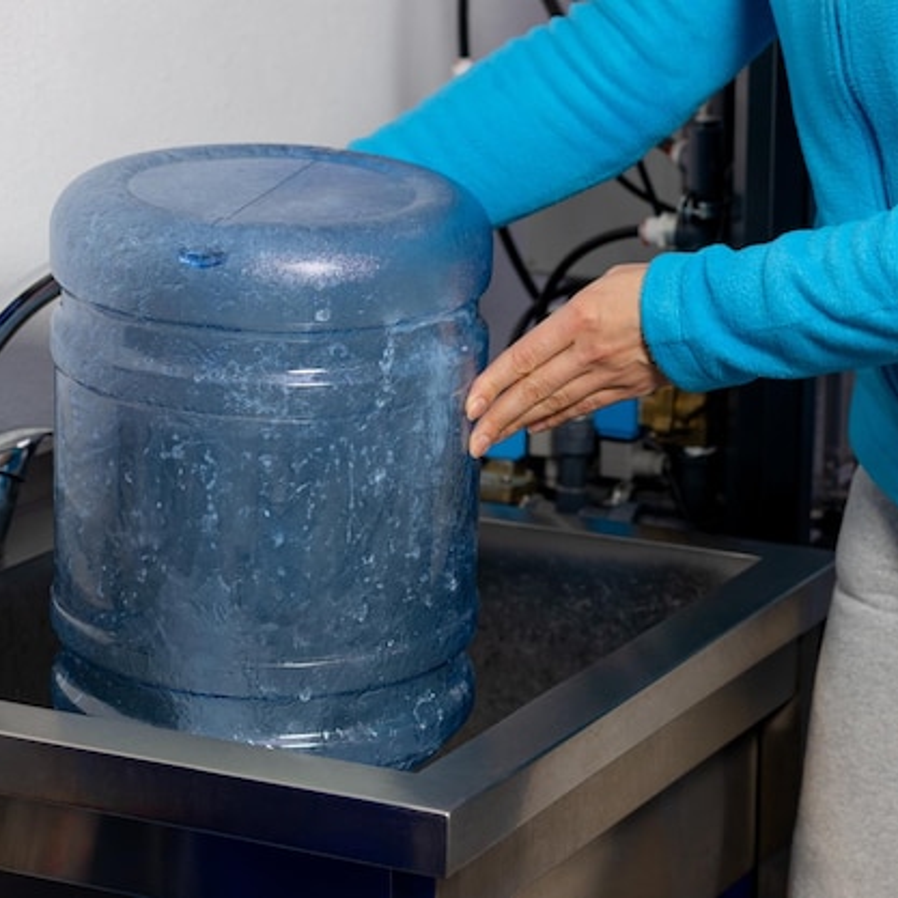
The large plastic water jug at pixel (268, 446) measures 0.8 feet across.
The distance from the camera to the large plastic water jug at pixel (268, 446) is 6.4 feet.
